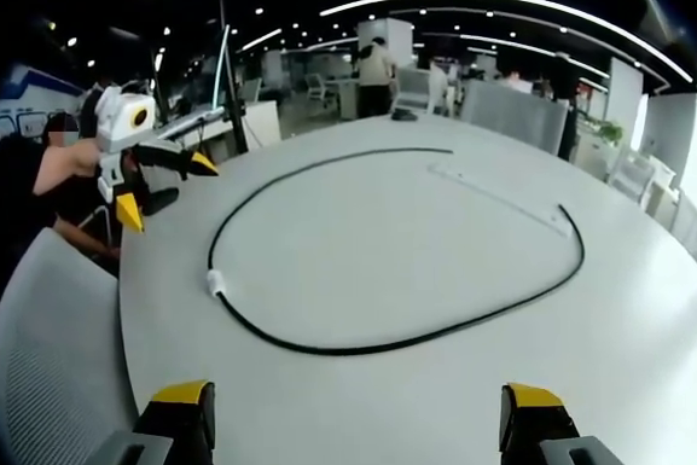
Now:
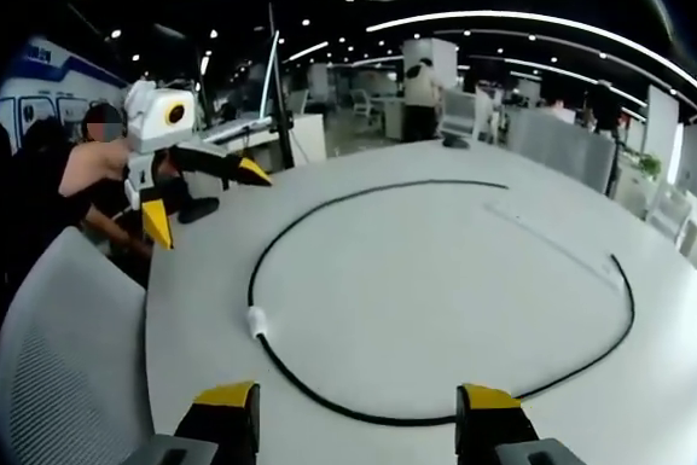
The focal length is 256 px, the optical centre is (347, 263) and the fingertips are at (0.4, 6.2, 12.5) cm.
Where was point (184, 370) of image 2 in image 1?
[156, 336]
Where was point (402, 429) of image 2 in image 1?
[356, 357]
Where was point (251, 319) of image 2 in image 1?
[211, 281]
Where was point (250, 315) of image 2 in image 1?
[210, 278]
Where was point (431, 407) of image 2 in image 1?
[382, 336]
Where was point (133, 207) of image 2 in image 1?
[107, 201]
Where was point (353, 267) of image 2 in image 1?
[302, 229]
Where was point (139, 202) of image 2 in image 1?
[113, 196]
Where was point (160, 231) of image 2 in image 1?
[132, 218]
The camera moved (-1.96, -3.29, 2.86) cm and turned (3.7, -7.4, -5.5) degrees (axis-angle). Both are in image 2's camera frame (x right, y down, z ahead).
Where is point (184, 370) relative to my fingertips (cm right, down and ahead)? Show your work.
In image 1: (156, 336)
Lens distortion: too large to triangulate
Estimated depth: about 20.1 cm
Right of the camera: about -16.2 cm
Down from the camera: about 10.6 cm
Offset = (right, down, depth) - fingertips = (-16.2, 10.6, 20.1) - (0.4, 6.2, 12.5) = (-16.6, 4.4, 7.6) cm
Is that point where the fingertips would close? no
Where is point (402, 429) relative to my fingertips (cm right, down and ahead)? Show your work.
In image 1: (356, 357)
Lens distortion: too large to triangulate
Estimated depth: about 15.8 cm
Right of the camera: about 4.1 cm
Down from the camera: about 12.3 cm
Offset = (right, down, depth) - fingertips = (4.1, 12.3, 15.8) - (0.4, 6.2, 12.5) = (3.7, 6.1, 3.3) cm
Is that point where the fingertips would close? no
